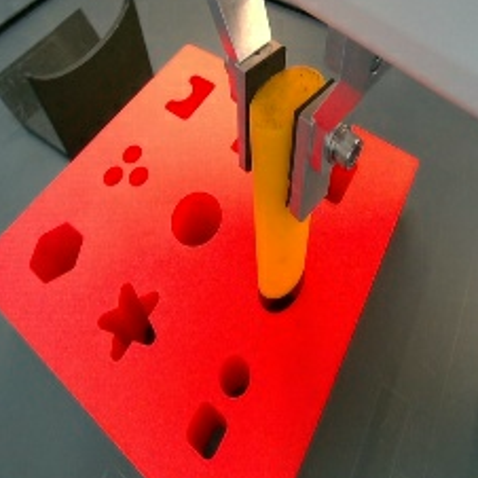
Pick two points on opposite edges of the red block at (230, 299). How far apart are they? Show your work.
Physical size: about 22.8 cm
Edge pixels: (34, 203), (343, 355)
Size in the image = sqrt((343 - 34)^2 + (355 - 203)^2) = 344 px
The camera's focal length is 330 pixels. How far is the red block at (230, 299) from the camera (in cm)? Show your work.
Depth = focal length * physical size / size in the image = 330 * 22.8 / 344 = 21.9 cm
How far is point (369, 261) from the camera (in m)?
0.210
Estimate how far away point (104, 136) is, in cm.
26.7
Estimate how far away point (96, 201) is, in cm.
23.8
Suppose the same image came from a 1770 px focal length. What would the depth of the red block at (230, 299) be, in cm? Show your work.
Depth = focal length * physical size / size in the image = 1770 * 22.8 / 344 = 117.3 cm
